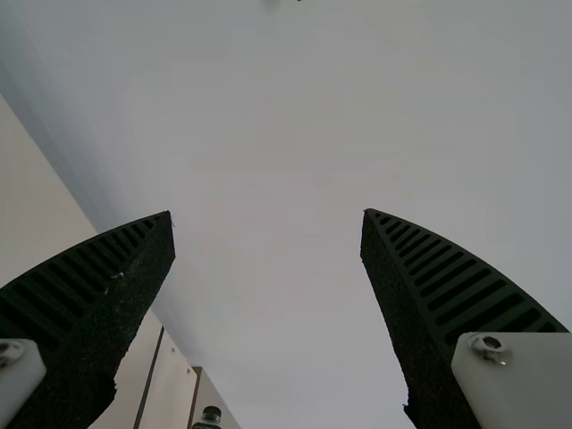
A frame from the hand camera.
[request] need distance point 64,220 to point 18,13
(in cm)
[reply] 26.8cm
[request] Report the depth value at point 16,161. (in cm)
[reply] 43.1cm
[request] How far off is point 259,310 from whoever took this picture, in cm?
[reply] 76.1cm
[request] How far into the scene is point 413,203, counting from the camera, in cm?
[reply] 55.3cm
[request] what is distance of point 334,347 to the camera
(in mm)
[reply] 837mm
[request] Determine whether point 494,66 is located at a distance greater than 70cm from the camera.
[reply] no
